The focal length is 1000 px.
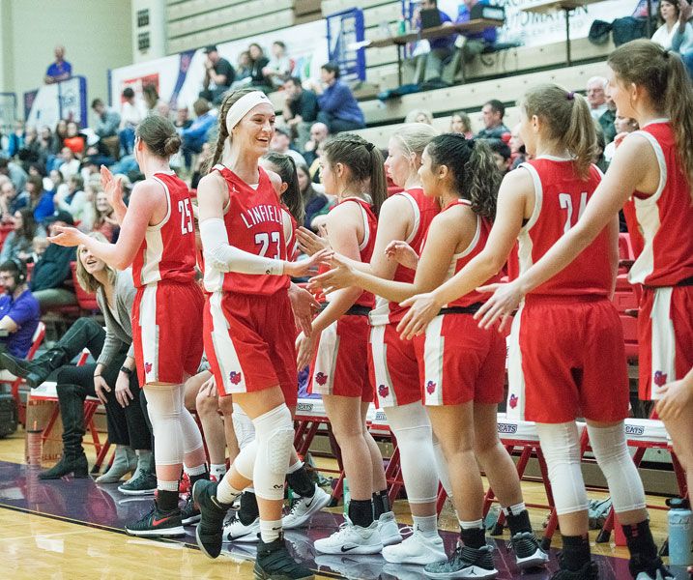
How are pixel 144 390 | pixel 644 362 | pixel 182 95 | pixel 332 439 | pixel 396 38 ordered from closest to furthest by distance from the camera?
pixel 644 362
pixel 144 390
pixel 332 439
pixel 396 38
pixel 182 95

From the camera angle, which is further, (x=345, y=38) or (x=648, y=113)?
(x=345, y=38)

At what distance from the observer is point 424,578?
3.73 meters

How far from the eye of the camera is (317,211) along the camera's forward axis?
8.98 metres

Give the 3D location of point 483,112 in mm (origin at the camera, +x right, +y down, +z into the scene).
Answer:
(1236, -1597, 9023)

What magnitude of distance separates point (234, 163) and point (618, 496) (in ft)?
6.24

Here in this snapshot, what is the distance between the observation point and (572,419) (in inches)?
125

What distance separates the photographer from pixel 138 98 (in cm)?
1745

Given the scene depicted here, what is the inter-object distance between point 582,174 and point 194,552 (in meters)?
2.31

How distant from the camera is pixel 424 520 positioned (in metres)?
3.94

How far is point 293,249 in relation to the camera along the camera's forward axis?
4379 millimetres

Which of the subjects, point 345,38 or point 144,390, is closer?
point 144,390

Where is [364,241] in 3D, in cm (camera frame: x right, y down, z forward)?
(8, -20, 420)

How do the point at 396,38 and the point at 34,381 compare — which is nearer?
the point at 34,381

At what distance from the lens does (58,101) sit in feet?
62.4

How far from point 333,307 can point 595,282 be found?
1.22 m

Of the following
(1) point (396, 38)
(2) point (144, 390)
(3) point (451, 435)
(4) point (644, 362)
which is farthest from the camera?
(1) point (396, 38)

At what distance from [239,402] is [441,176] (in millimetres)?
1144

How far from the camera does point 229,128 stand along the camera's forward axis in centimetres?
398

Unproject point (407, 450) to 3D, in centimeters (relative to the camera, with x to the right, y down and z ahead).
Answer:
(24, 63, 392)

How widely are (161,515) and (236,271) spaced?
1.52m

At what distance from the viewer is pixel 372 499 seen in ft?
14.1

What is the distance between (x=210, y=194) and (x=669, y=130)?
65.8 inches
